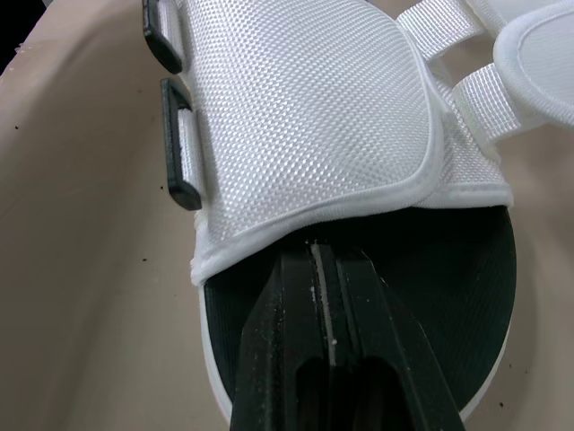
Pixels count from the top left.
Operator: What's the range from the camera to the black insole located at (448,296)?
A: 2 centimetres
B: 10 centimetres
C: 4 centimetres
D: 6 centimetres
Robot: B
Operator: Can you tell if pixel (392,174) is more than 4 centimetres away from the camera?
A: Yes
B: No
Robot: A
Operator: Quick one: depth of pixel (477,180)?
A: 19 centimetres
B: 10 centimetres
Robot: B
Operator: What's the camera depth reading for pixel (54,105)?
A: 40 centimetres
B: 19 centimetres
Robot: B
